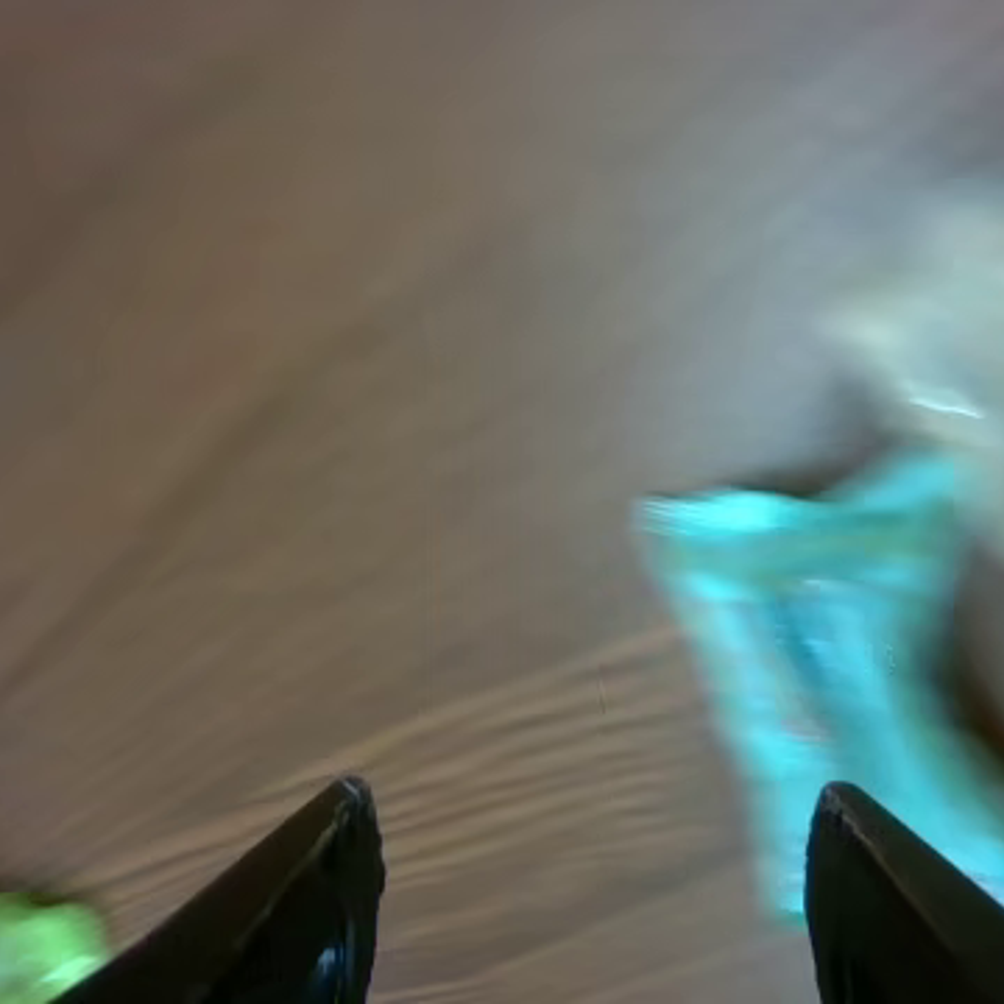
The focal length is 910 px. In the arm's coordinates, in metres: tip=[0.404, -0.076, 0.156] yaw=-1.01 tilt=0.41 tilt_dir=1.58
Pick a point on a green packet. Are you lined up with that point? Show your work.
Green packet: pixel (804, 581)
Where the gripper would land: (803, 507)
Offset right in the image ≈ 0.002 m
Offset up in the image ≈ -0.020 m
Image right, in the arm's axes = (cos(yaw), sin(yaw)) = (cos(-1.01), sin(-1.01)) = (0.532, -0.847)
Image up, in the arm's axes = (-sin(yaw), cos(yaw)) = (0.847, 0.532)
Move = offset right · image right + offset up · image up = 0.002 · (0.532, -0.847) + (-0.020) · (0.847, 0.532) = (-0.016, -0.012) m
Goal = tip + move = (0.404, -0.076) + (-0.016, -0.012) = (0.388, -0.088) m
Distance to move = √((-0.016)² + (-0.012)²) = 0.02000 m
Lined up (within 0.02 m)? 0.02000 ≥ 0.02, so no
